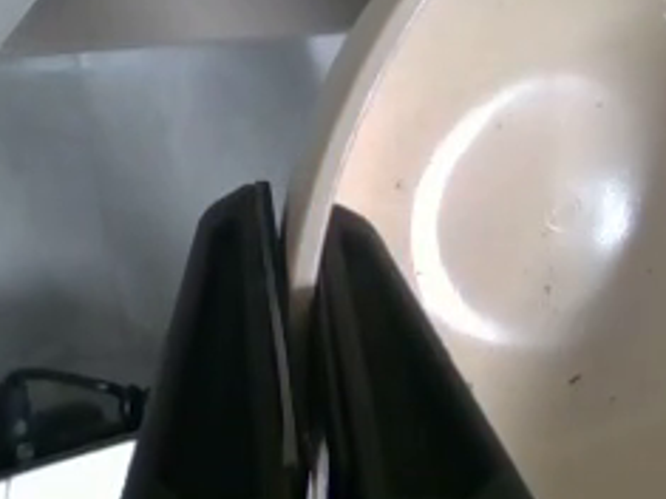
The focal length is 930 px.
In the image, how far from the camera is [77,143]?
779mm

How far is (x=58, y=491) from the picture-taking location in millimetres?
506

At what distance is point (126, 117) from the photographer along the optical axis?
80.2 centimetres

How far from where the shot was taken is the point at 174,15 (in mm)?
705

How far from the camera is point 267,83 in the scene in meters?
0.878

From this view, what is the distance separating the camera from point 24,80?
754 mm

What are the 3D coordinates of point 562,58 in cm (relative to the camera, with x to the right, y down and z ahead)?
(3.7, -3.2, 15.9)

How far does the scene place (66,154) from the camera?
2.536 ft

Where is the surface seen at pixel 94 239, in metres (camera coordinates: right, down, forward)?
(-0.209, -0.009, 0.784)

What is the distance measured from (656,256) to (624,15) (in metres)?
0.046

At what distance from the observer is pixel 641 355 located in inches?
7.04

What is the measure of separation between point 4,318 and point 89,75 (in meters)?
0.224

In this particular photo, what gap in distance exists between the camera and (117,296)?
79.3 cm

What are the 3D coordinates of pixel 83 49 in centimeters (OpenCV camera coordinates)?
(-18.4, -14.6, 66.0)
